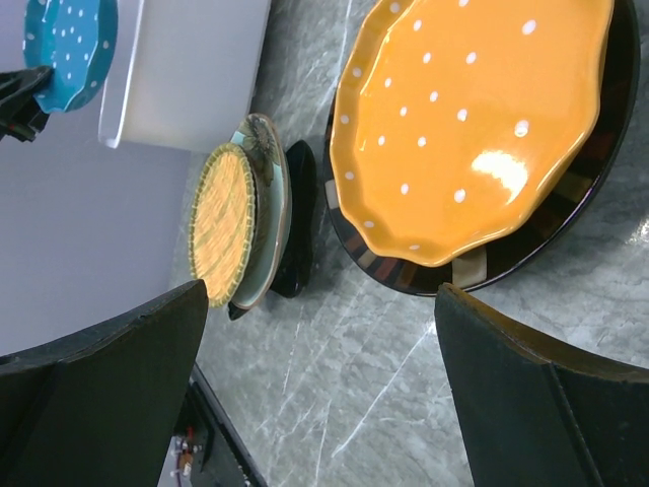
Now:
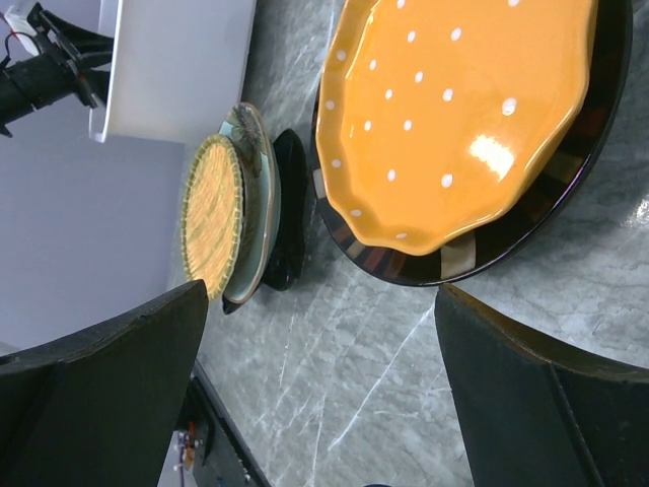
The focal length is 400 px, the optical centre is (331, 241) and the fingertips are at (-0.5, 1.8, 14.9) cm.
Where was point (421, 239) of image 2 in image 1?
[433, 252]
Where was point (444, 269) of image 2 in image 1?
[455, 280]
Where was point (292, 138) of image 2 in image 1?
[305, 149]
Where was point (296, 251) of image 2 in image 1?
[305, 259]
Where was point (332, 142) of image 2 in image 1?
[345, 155]
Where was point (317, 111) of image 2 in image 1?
[332, 124]
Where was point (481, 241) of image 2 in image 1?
[491, 255]
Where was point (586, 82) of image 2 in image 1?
[597, 109]
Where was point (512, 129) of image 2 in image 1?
[524, 149]
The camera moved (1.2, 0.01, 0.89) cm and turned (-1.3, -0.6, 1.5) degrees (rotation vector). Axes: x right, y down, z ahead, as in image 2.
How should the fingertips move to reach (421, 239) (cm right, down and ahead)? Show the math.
In image 1: (433, 252)
Lens distortion: small
With the camera's turn undone = (433, 252) rotated by (1.3, 0.6, -1.5) degrees = (438, 240)
Parallax in x = 438 - 421 = 17 px
Pixels from centre = 438 - 331 = 107 px
Depth = (focal length * move right - pixels from centre * move ahead) / parallax = (400 * 1.2 - 107 * 0.89) / 17 = (480 - 95.23) / 17 = 384.77 / 17 = 22.6 cm
Right of the camera = (x - centre x) * depth / focal length = (421 - 331) * 22.6 / 400 = 5.1 cm
Down from the camera = (y - centre y) * depth / focal length = (239 - 241) * 22.6 / 400 = -0.1 cm
From the fingertips = (right, down, depth) - fingertips = (5.1, -0.1, 22.6) - (-0.5, 1.8, 14.9) = (5.6, -1.9, 7.7) cm
Would the fingertips close on that exact spot? no
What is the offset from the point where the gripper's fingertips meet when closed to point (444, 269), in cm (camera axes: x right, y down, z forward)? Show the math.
In image 1: (455, 280)
Lens distortion: small
With the camera's turn undone = (455, 280) rotated by (1.3, 0.6, -1.5) degrees = (460, 268)
Parallax in x = 460 - 444 = 16 px
Pixels from centre = 460 - 331 = 129 px
Depth = (focal length * move right - pixels from centre * move ahead) / parallax = (400 * 1.2 - 129 * 0.89) / 16 = (480 - 114.81) / 16 = 365.19 / 16 = 22.8 cm
Right of the camera = (x - centre x) * depth / focal length = (444 - 331) * 22.8 / 400 = 6.4 cm
Down from the camera = (y - centre y) * depth / focal length = (269 - 241) * 22.8 / 400 = 1.6 cm
From the fingertips = (right, down, depth) - fingertips = (6.4, 1.6, 22.8) - (-0.5, 1.8, 14.9) = (6.9, -0.2, 7.9) cm
Would the fingertips close on that exact spot? no
